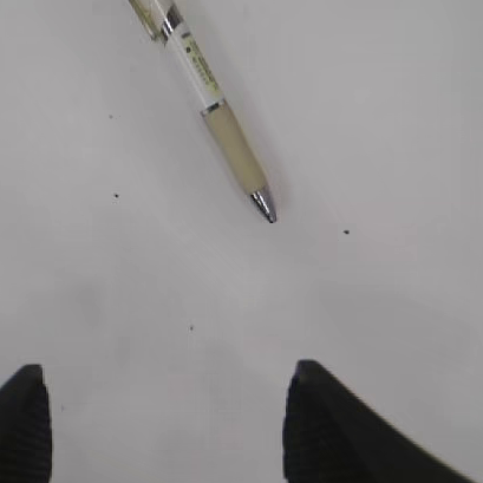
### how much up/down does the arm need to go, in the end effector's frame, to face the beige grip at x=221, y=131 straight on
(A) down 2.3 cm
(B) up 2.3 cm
(B) up 2.3 cm

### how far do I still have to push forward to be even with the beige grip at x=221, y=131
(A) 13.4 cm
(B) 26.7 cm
(A) 13.4 cm

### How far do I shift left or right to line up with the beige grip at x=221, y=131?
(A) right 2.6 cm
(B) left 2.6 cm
(A) right 2.6 cm

